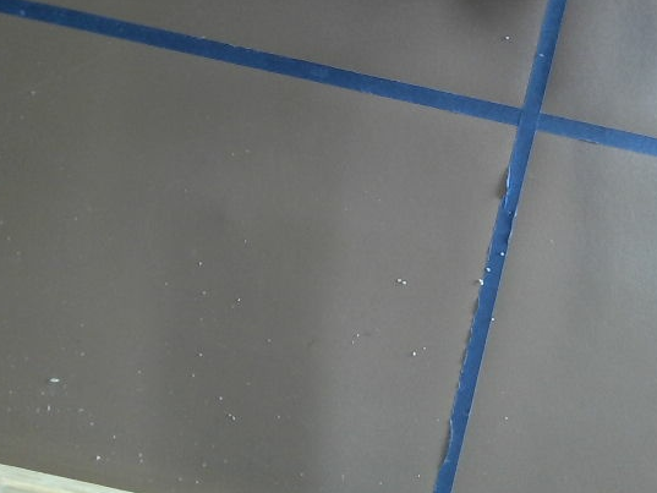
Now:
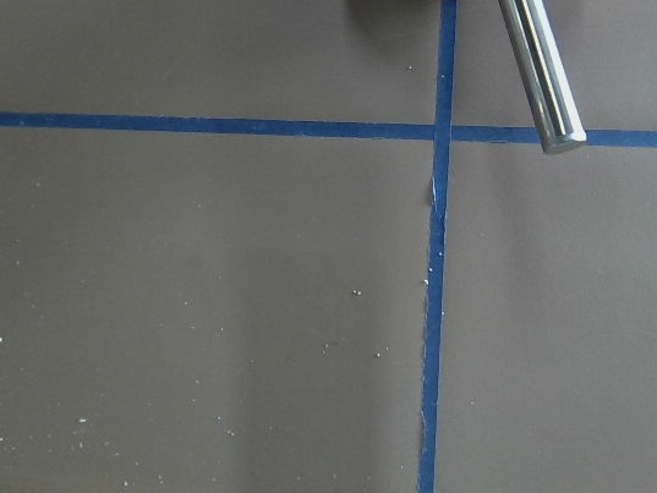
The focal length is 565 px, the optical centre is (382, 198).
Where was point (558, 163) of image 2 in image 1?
[647, 176]
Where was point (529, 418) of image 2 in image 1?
[563, 442]
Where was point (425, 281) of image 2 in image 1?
[479, 281]
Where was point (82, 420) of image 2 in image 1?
[54, 379]
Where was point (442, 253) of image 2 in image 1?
[503, 254]
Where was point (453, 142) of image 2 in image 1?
[538, 132]
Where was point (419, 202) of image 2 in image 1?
[488, 193]
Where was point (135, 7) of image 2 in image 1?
out of view
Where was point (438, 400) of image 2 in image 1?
[471, 411]
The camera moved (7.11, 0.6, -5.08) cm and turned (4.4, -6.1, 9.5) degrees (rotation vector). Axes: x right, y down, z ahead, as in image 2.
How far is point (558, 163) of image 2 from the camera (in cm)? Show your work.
Same point in image 1: (647, 176)
Lens distortion: small
With the camera's turn undone = (647, 176) rotated by (-4.4, 6.1, -9.5) degrees = (719, 168)
Disparity in x = 719 - 558 = 161 px
Pixels from centre = 719 - 382 = 337 px
Depth = (focal length * move right - pixels from centre * move ahead) / disparity = (565 * 7.11 - 337 * (-5.08)) / 161 = (4017.15 - (-1711.96)) / 161 = 5729.11 / 161 = 35.6 cm
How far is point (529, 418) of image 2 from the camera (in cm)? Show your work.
Same point in image 1: (563, 442)
Lens distortion: small
With the camera's turn undone = (563, 442) rotated by (-4.4, 6.1, -9.5) degrees = (685, 466)
Disparity in x = 685 - 529 = 156 px
Pixels from centre = 685 - 382 = 303 px
Depth = (focal length * move right - pixels from centre * move ahead) / disparity = (565 * 7.11 - 303 * (-5.08)) / 156 = (4017.15 - (-1539.24)) / 156 = 5556.39 / 156 = 35.6 cm
